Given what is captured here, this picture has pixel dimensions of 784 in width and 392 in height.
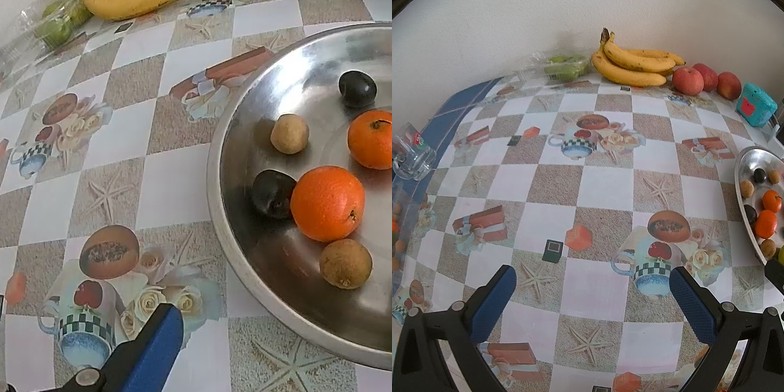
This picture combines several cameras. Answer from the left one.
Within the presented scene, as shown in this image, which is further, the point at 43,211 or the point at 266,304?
the point at 43,211

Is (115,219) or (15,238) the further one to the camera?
(15,238)

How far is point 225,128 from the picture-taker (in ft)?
0.671

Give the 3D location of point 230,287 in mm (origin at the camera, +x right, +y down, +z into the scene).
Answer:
(19, 52, 189)

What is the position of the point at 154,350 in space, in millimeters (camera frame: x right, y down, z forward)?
(-14, 44, 93)

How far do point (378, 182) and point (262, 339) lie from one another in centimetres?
11.6

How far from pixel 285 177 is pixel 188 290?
8.8 cm

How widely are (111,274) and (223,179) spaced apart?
0.104m

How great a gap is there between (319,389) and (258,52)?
10.33 inches

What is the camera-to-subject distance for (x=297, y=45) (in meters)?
0.219

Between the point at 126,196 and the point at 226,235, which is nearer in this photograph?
the point at 226,235

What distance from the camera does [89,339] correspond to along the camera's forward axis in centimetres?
20.8

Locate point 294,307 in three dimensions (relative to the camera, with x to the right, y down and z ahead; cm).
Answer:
(4.2, 5.0, 14.1)

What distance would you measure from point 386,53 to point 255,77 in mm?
104

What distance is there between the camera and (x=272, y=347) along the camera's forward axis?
164 millimetres

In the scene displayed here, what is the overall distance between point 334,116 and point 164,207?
0.134m

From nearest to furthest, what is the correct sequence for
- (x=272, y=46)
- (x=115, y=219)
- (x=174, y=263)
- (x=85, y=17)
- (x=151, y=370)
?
(x=151, y=370), (x=174, y=263), (x=115, y=219), (x=272, y=46), (x=85, y=17)

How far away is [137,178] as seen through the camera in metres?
0.257

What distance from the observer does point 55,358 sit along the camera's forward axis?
212 mm

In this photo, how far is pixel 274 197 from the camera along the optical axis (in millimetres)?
181

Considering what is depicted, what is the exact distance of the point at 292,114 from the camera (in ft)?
0.681

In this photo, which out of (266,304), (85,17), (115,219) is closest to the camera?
(266,304)

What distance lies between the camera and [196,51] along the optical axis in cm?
30.7
